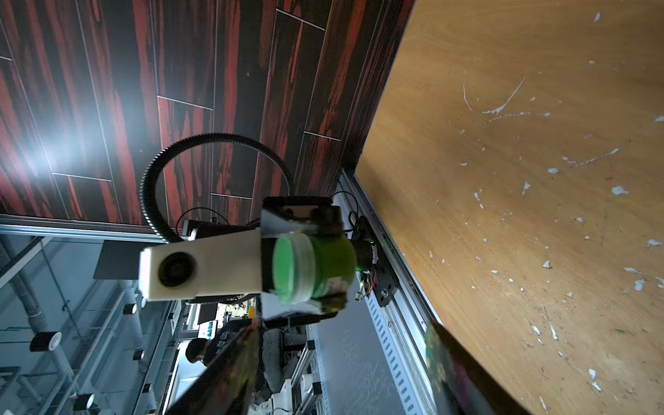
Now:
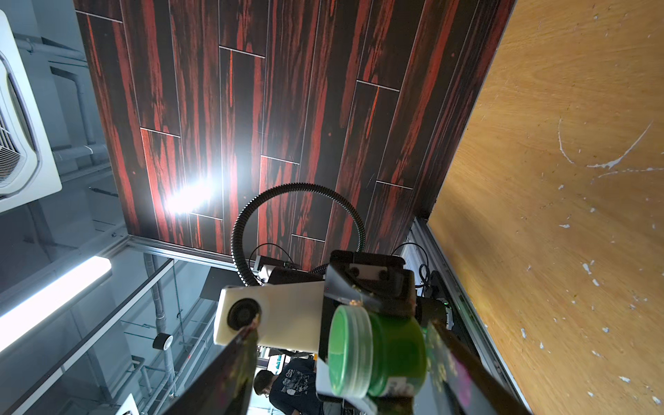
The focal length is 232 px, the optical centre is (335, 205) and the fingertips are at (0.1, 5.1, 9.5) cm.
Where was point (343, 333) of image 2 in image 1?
[287, 254]
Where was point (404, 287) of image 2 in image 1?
[334, 216]
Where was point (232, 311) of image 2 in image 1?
[162, 268]
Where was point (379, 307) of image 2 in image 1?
[316, 229]
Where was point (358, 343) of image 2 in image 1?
[302, 258]
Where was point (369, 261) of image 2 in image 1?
[301, 202]
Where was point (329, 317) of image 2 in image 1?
[269, 253]
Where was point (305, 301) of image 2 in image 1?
[242, 247]
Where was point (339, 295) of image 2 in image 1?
[277, 233]
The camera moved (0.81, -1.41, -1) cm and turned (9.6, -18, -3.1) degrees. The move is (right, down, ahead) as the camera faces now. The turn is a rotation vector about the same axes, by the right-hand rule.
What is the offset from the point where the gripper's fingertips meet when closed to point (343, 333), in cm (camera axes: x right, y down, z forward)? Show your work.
In image 1: (287, 254)
Lens distortion: small, but non-square pixels can throw off triangulation
Depth by eye: about 10.0 cm
Right of the camera: about 0.3 cm
Down from the camera: about 5.1 cm
Offset = (right, down, depth) - fingertips = (0.3, 5.1, 10.0) - (0.1, 5.1, 9.5) = (0.2, 0.0, 0.5) cm
Between the fingers? yes
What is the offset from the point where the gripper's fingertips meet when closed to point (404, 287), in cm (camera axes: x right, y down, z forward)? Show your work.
In image 1: (334, 216)
Lens distortion: small, but non-square pixels can throw off triangulation
Depth by eye: about 15.7 cm
Right of the camera: about 4.6 cm
Down from the camera: about 5.1 cm
Offset = (right, down, depth) - fingertips = (4.6, 5.1, 15.7) - (0.1, 5.1, 9.5) = (4.5, 0.0, 6.2) cm
Between the fingers? no
